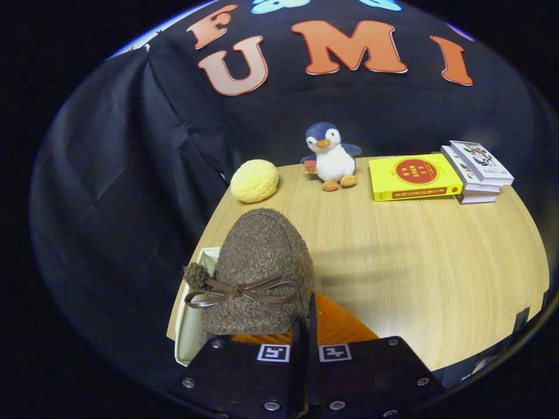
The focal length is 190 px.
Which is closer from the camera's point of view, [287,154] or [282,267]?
[282,267]

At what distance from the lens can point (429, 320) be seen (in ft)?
0.712

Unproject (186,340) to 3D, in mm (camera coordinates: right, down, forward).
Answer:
(-178, 257, 228)

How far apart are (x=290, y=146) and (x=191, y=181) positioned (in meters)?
0.587

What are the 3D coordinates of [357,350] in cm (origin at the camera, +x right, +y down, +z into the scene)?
(3.0, 6.8, 5.4)

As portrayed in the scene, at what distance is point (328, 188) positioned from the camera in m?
0.579

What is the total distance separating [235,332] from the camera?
0.084 meters

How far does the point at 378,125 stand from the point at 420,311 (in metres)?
0.720

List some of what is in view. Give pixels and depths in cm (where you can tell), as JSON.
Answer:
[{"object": "wooden table", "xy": [420, 273], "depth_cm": 30.0}, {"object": "storage box", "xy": [188, 326], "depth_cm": 24.7}, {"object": "thin brown leather bow", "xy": [243, 290], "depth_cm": 11.1}, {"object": "small fuzzy pom-pom", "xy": [196, 275]}]

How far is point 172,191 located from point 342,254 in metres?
0.943

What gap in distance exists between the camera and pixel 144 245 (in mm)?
735

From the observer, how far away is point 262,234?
0.506 feet

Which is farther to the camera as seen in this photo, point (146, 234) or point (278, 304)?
point (146, 234)

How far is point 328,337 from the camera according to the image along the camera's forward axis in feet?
0.243

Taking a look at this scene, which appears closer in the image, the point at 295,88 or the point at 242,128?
the point at 295,88

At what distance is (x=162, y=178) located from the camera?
2.911 feet

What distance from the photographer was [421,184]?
1.328ft

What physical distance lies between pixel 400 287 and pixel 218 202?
3.522 ft
